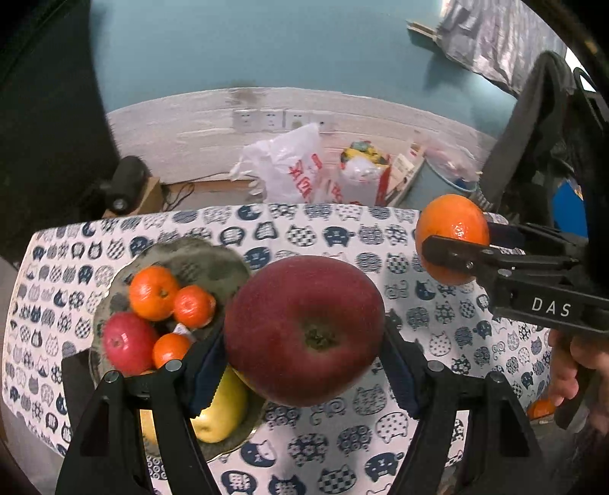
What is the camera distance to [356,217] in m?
0.346

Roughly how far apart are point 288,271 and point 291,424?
0.184m

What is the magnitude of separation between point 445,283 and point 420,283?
0.639 feet

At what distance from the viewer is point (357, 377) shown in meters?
0.086

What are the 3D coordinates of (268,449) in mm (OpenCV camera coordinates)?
(-34, 188, 170)

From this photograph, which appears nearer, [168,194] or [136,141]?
[136,141]

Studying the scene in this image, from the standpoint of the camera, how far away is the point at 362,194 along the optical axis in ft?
2.214

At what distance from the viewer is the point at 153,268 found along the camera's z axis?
22.3 cm

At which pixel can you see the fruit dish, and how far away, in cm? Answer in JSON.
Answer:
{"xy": [213, 263], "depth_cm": 25.6}

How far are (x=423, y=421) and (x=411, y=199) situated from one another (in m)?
0.945

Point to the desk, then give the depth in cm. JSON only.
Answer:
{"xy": [343, 232], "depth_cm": 33.5}

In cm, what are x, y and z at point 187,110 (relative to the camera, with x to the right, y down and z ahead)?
(-38.2, -48.5, 59.4)

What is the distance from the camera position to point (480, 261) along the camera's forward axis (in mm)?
97

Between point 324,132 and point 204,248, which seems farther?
point 324,132

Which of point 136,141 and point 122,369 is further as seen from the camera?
point 136,141

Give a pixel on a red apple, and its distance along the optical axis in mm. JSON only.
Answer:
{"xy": [303, 329], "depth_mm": 83}

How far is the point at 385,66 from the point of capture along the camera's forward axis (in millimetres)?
519

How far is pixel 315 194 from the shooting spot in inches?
30.81

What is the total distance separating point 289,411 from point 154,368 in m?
0.148

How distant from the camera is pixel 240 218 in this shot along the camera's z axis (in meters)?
0.321
